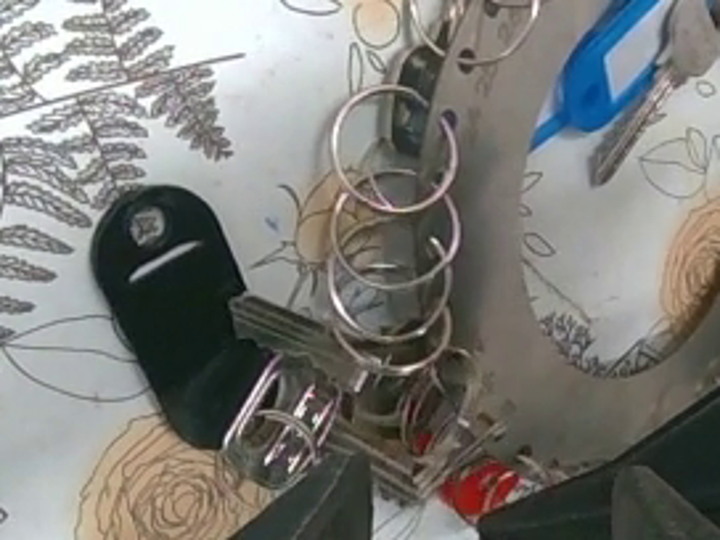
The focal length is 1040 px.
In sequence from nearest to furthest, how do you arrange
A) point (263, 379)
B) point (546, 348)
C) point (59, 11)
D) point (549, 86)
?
point (59, 11), point (263, 379), point (549, 86), point (546, 348)

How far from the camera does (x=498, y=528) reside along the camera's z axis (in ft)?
0.632

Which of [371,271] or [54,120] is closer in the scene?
[54,120]

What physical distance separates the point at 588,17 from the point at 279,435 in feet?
0.337

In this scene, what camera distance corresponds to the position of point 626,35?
21.1 centimetres

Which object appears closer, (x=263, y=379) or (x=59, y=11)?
(x=59, y=11)

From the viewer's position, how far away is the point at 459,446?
0.215 m

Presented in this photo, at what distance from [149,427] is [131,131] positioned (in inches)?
1.93

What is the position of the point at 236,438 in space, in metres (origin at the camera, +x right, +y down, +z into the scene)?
(-0.021, 0.030, 0.185)

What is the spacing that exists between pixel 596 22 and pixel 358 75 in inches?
2.20

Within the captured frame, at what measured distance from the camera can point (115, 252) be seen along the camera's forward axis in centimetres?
16.8

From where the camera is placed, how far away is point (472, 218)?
198 mm

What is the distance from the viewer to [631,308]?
0.245m

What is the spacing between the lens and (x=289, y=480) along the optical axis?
195 mm

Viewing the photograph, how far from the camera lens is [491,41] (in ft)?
0.639

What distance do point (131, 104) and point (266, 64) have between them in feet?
0.078

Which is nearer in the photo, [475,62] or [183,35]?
[183,35]

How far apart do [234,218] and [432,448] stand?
6.6 cm

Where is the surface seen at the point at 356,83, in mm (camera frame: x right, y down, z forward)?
(0, -32, 187)

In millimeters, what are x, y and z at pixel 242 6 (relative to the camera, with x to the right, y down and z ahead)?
(-18, -41, 173)

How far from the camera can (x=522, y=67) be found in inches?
7.87

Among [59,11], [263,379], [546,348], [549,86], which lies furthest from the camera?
[546,348]
